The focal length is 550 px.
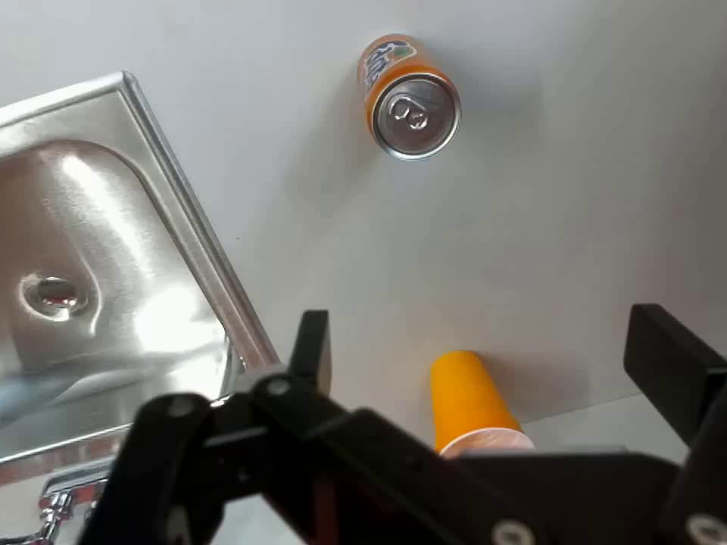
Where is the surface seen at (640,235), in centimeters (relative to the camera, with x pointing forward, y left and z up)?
(51.2, -25.9, 3.4)

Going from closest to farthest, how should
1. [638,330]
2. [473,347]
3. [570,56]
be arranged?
[638,330], [570,56], [473,347]

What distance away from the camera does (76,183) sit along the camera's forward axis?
52.3 cm

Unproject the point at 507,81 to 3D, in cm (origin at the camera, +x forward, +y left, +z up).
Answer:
(42.1, -11.1, 14.7)

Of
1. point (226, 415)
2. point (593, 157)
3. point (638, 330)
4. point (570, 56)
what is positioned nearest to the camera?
point (226, 415)

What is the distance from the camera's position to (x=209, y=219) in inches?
18.48

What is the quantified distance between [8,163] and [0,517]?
43.6 cm

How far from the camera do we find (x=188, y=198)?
1.498 feet

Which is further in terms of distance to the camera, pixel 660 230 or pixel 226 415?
pixel 660 230

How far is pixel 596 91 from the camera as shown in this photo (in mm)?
430

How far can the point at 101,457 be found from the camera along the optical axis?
62.5 cm

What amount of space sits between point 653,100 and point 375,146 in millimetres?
226

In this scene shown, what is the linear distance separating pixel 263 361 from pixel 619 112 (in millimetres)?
397

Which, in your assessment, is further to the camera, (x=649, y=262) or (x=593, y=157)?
(x=649, y=262)

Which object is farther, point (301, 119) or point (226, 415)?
point (301, 119)

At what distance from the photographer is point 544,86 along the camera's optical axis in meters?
0.425

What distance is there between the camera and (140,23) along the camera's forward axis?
1.251 ft

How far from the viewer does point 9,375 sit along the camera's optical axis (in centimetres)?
66.8

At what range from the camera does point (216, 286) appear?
1.665 feet

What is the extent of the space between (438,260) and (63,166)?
354 millimetres

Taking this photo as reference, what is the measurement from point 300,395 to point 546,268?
0.457 metres

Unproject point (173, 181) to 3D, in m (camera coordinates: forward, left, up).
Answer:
(0.446, 0.153, 0.073)

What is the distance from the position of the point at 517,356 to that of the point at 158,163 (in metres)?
0.402
